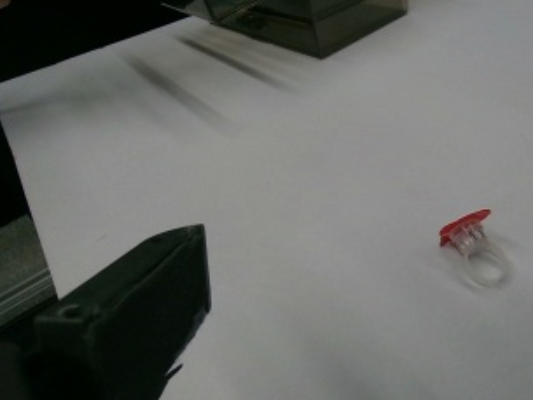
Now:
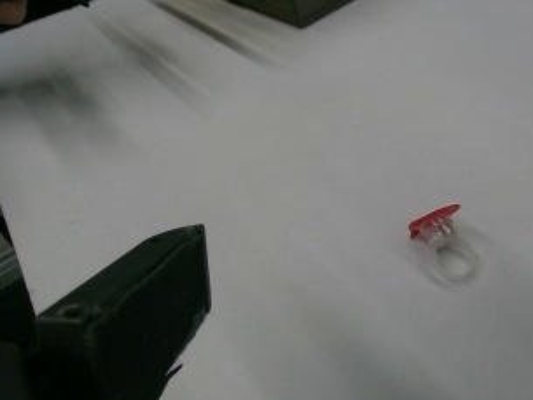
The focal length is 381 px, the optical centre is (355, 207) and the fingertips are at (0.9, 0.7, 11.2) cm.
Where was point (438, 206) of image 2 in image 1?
[468, 212]
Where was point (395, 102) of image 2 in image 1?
[417, 120]
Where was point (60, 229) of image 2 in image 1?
[91, 243]
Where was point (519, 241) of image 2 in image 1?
out of view
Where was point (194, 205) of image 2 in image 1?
[223, 217]
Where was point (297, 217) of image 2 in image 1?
[324, 227]
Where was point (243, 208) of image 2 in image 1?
[270, 219]
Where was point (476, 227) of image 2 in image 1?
[504, 234]
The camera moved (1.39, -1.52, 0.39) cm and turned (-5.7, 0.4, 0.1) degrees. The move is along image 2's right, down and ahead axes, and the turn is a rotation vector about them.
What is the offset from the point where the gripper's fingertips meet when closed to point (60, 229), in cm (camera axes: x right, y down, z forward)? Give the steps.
Same point in image 1: (91, 243)
Lens distortion: small
With the camera's turn undone = (91, 243) rotated by (5.7, -0.4, -0.1) degrees = (88, 206)
Parallax in x = 88 - 60 = 28 px
Pixels from centre = 88 - 355 = -267 px
Depth = (focal length · move right - pixels from centre · move ahead) / parallax = (381 · 1.39 - (-267) · 0.39) / 28 = (529.59 - (-104.13)) / 28 = 633.72 / 28 = 22.6 cm
Right of the camera ≈ -17.7 cm
Down from the camera ≈ 1.3 cm
From the fingertips = (right, down, depth) - fingertips = (-17.7, 1.3, 22.6) - (0.9, 0.7, 11.2) = (-18.6, 0.6, 11.4) cm
Would closing now pinch that exact spot? no
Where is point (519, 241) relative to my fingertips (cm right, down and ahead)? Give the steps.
Same point in image 1: out of view, so can't triangulate
Depth ≈ 17.8 cm
Right of the camera = (x - centre x) · depth / focal length = (519 - 355) · 17.8 / 381 = 7.7 cm
Down from the camera = (y - centre y) · depth / focal length = (241 - 207) · 17.8 / 381 = 1.6 cm
From the fingertips = (right, down, depth) - fingertips = (7.7, 1.6, 17.8) - (0.9, 0.7, 11.2) = (6.8, 0.9, 6.6) cm
Would closing now pinch that exact spot? no
